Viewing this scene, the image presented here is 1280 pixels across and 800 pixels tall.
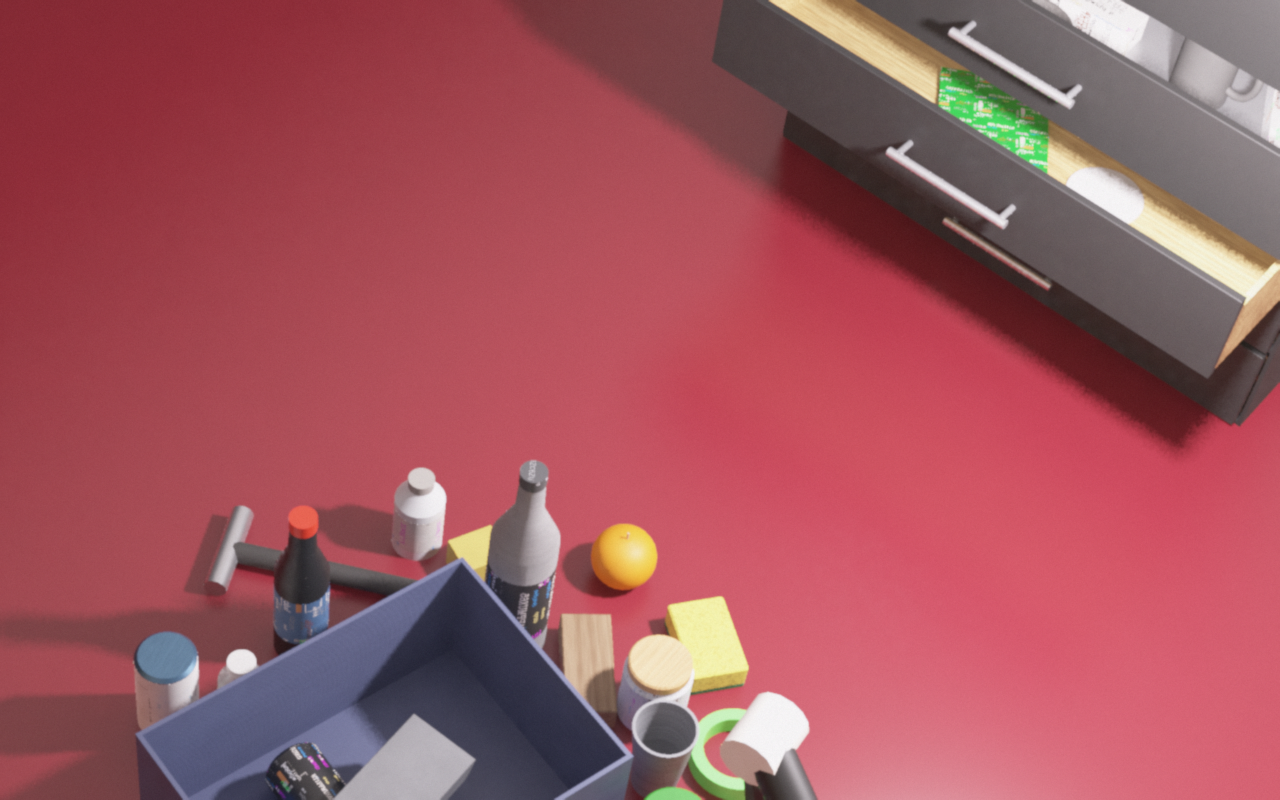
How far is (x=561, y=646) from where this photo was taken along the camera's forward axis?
275.1 centimetres

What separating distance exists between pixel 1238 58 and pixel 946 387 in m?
0.605

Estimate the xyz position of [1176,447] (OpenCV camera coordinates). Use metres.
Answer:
(0.674, 0.060, 3.085)

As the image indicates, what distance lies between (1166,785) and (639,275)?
0.932 meters

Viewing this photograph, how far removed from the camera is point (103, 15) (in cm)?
336.0

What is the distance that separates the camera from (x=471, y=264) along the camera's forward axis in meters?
3.143

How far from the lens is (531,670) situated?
260.4 cm

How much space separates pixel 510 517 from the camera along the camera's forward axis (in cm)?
260.4

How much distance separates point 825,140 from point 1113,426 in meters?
0.557

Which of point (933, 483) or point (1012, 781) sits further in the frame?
point (933, 483)

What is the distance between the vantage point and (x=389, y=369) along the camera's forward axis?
3015mm

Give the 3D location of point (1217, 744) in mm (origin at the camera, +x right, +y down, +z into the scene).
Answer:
(659, 393, 2802)

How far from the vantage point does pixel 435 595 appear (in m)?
2.645

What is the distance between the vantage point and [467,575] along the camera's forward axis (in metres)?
2.634

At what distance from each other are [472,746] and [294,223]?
31.92 inches

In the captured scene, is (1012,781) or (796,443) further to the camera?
(796,443)
